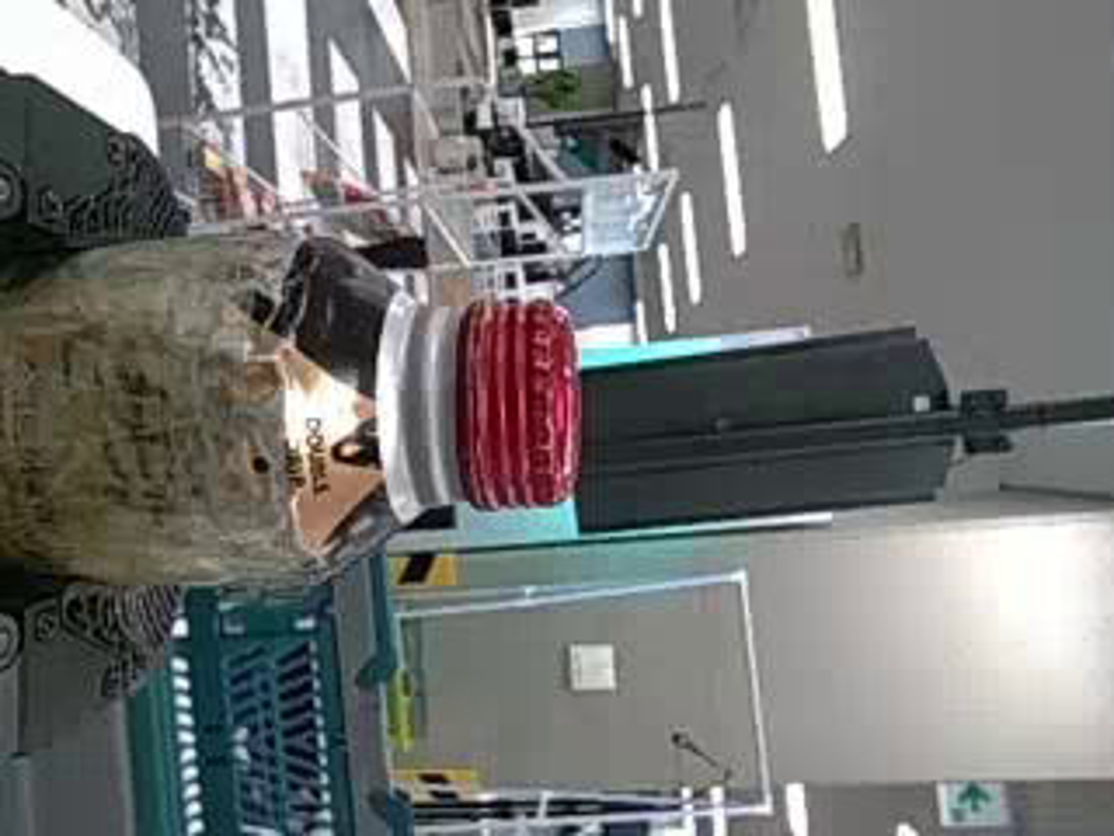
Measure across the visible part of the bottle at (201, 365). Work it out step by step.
Actual size ≈ 6.1 cm
Endpoints: (201, 238), (201, 583)
Apparent size = 583 − 238 = 345 px
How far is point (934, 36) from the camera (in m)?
3.170
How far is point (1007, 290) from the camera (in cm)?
269.3
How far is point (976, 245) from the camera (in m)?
2.881
